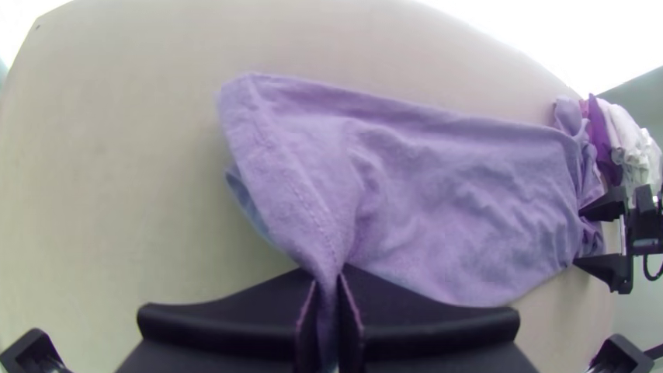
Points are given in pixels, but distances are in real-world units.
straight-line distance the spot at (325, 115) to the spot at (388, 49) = 10 cm
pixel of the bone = no bone in this image
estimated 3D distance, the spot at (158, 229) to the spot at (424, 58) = 26 cm
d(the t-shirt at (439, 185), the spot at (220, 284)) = 16 cm
